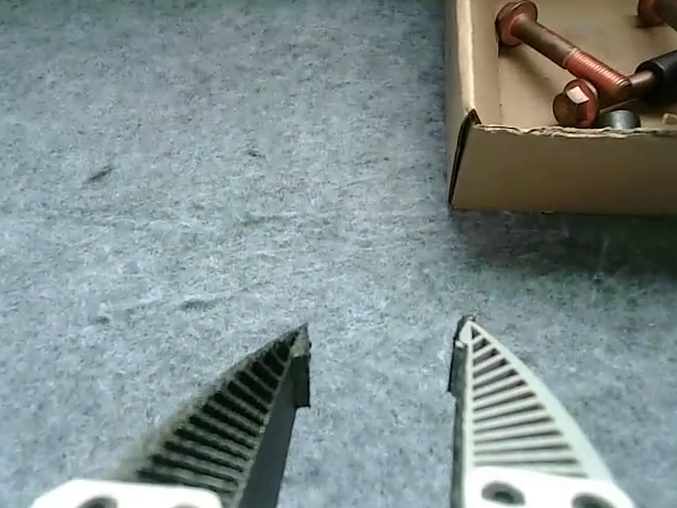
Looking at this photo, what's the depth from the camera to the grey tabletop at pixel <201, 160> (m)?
0.228

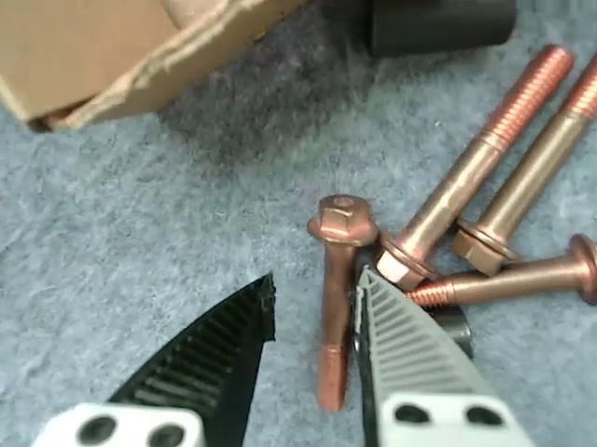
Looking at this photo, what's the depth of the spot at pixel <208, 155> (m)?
0.128

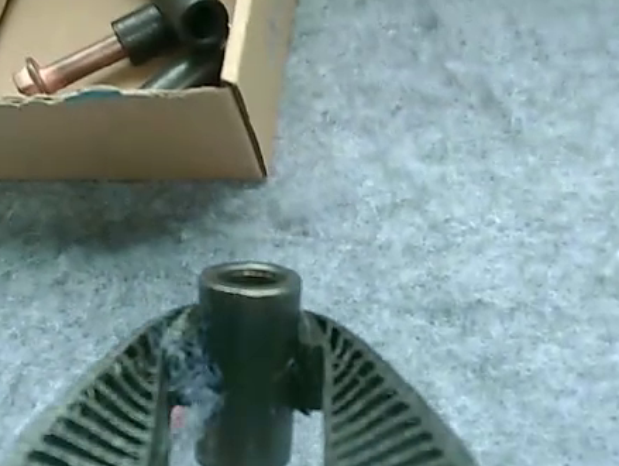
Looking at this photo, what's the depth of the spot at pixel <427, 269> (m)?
0.193

